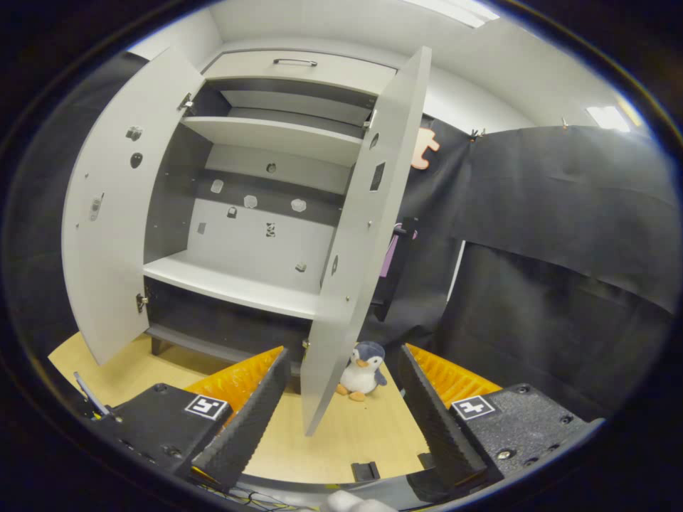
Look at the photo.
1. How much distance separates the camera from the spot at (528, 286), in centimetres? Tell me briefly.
The spot at (528, 286) is at a depth of 65.9 centimetres.
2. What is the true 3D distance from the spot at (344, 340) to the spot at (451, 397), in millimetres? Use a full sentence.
The straight-line distance between the spot at (344, 340) and the spot at (451, 397) is 162 millimetres.
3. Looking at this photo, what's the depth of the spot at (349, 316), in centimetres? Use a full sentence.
From the viewpoint of this photo, the spot at (349, 316) is 23.2 centimetres away.
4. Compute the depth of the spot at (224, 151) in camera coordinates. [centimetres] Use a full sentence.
The spot at (224, 151) appears at a camera distance of 58.5 centimetres.
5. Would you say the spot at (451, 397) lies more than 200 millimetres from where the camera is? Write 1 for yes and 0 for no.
0
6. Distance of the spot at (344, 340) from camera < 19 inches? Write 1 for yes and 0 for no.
1
